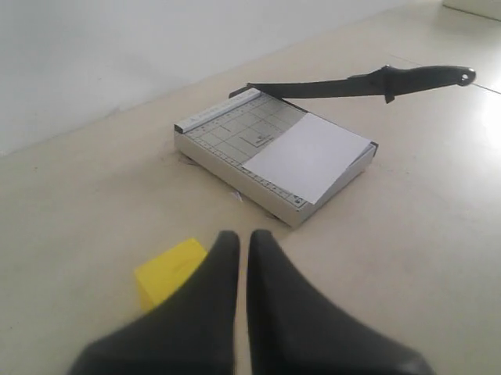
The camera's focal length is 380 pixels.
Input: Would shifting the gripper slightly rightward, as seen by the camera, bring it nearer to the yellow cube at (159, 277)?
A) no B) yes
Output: A)
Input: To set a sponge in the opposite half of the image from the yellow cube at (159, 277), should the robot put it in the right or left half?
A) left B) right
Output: B)
